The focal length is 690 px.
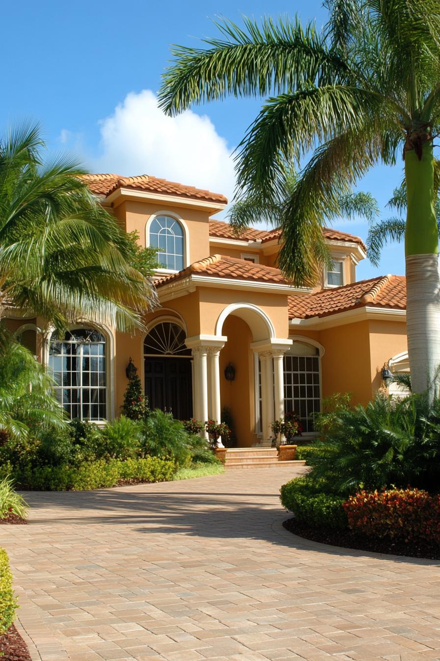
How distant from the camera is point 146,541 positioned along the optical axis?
28.4 feet

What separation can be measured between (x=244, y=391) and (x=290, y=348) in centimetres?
213

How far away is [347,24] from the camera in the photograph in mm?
11609

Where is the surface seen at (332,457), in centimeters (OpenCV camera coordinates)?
(143, 162, 884)

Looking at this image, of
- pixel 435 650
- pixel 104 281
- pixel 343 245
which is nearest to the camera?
pixel 435 650

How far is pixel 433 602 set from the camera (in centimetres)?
556

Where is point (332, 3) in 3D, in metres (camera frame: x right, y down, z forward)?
(1.92, -5.58, 11.84)

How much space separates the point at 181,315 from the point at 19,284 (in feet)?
22.8

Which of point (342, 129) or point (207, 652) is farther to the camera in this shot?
point (342, 129)

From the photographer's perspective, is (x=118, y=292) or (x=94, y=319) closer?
(x=118, y=292)

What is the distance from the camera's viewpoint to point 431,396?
913 centimetres

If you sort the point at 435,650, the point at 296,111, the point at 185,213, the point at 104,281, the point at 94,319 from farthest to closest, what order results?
the point at 185,213 → the point at 94,319 → the point at 104,281 → the point at 296,111 → the point at 435,650

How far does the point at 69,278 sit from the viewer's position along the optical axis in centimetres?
1280

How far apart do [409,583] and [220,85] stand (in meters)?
7.96

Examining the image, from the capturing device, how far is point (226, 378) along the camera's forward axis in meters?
22.3

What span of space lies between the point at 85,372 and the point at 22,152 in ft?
26.4

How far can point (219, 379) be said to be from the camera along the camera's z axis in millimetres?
22109

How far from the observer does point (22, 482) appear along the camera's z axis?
1446 cm

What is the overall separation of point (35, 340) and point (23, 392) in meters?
6.05

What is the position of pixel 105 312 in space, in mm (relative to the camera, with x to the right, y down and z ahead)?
(-2348, -369, 14273)

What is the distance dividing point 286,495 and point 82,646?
5.52 m

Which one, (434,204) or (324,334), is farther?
(324,334)

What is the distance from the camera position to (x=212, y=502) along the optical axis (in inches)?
470
